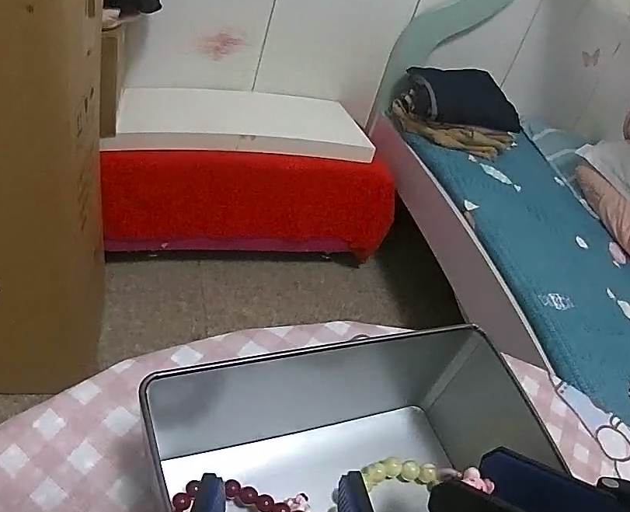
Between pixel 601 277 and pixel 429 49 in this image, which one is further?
pixel 429 49

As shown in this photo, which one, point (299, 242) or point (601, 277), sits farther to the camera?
point (299, 242)

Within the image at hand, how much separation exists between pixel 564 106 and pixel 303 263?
1166 millimetres

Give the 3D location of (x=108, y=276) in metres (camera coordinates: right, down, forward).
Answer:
(-0.545, 0.038, 1.197)

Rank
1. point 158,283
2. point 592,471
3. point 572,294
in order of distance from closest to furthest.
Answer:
point 592,471 → point 572,294 → point 158,283

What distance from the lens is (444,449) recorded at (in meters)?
0.221

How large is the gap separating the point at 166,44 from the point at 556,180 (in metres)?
1.216

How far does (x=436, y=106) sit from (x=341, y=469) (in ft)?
3.842

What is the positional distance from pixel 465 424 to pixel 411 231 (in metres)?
1.529

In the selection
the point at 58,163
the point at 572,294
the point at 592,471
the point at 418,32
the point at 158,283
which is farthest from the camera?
the point at 418,32

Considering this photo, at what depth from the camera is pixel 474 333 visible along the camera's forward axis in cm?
19.8

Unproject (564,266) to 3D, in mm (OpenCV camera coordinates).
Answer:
(571, -3, 1004)

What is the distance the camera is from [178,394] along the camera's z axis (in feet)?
0.495

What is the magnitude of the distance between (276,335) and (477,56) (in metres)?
1.467

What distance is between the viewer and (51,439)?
0.582 ft

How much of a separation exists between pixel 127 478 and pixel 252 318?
104.3 centimetres

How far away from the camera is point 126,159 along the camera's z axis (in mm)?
1019

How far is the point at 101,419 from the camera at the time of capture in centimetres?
19.2

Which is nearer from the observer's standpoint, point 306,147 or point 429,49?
point 306,147

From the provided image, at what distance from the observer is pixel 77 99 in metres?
0.624

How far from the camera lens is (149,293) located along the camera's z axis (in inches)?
46.94

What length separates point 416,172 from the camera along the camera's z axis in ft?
4.104

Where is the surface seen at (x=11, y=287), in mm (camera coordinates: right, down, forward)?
(-521, 29, 712)
